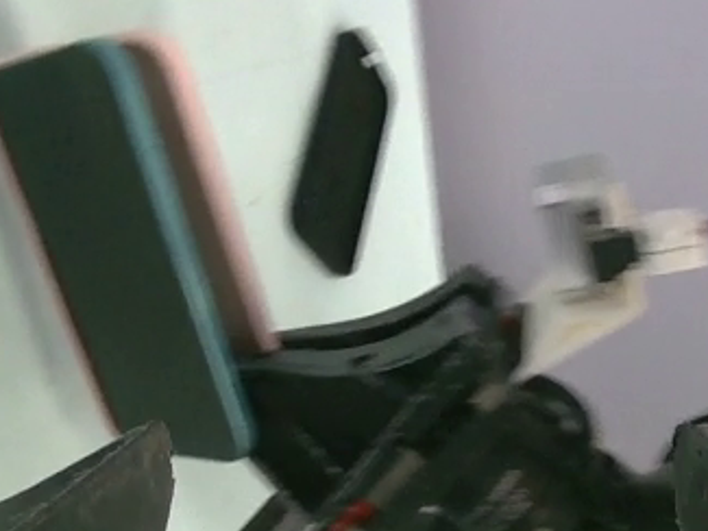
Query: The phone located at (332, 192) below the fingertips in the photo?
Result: no
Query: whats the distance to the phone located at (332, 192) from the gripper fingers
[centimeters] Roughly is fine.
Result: 40 centimeters
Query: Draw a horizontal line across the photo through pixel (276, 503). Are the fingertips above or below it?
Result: above
